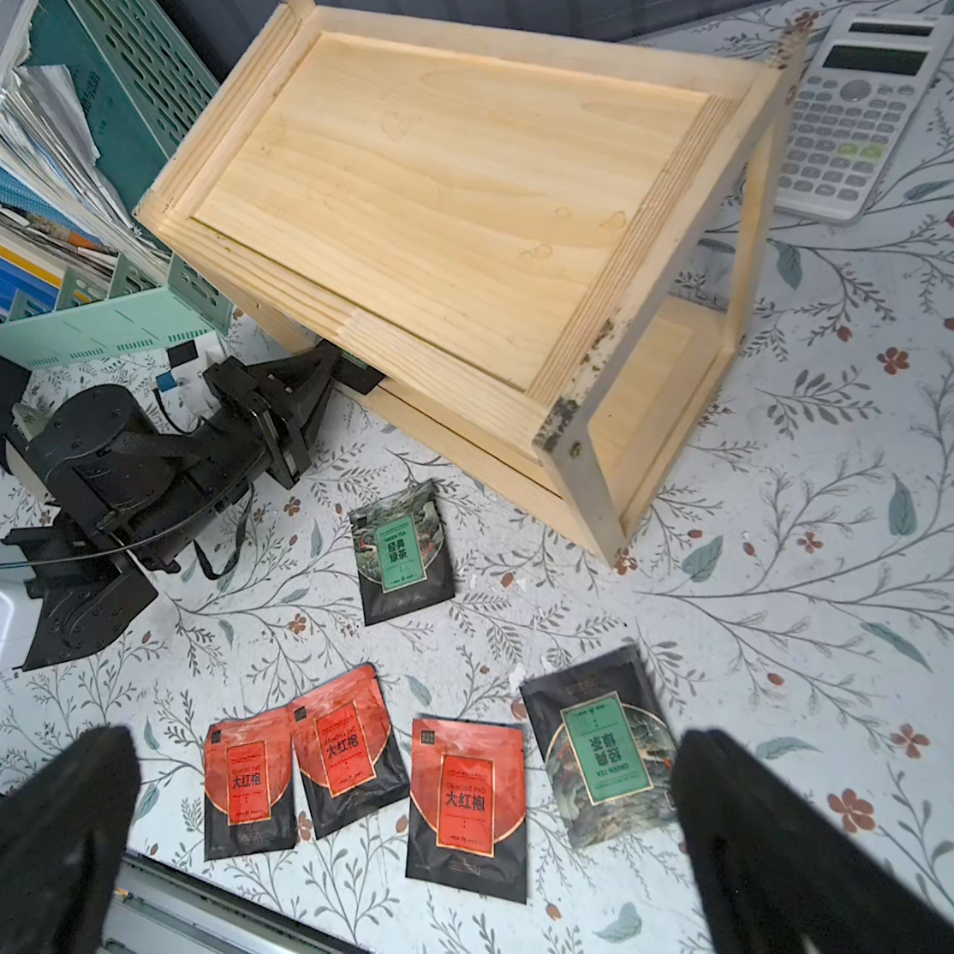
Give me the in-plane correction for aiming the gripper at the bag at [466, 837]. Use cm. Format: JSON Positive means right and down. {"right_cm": 3.4, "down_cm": 29.8}
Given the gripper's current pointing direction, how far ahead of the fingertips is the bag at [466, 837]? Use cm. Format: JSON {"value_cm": 16.0}
